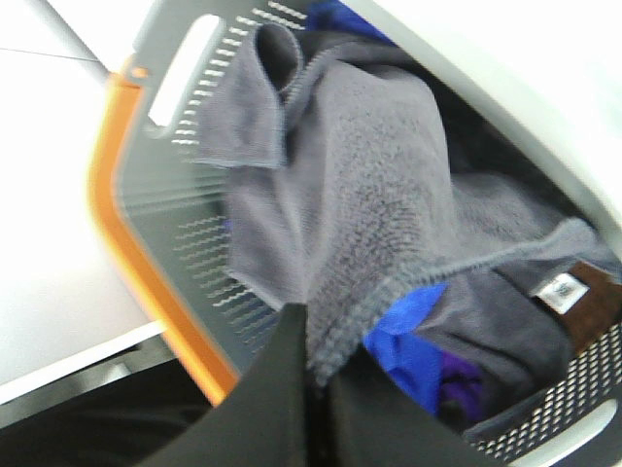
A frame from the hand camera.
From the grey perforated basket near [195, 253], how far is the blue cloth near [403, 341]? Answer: That's roughly 0.202 meters.
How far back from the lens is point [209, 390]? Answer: Looks like 0.349 meters.
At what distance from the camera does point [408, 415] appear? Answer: 0.071 meters or so.
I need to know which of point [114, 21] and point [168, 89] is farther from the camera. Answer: Point [114, 21] is the farther one.
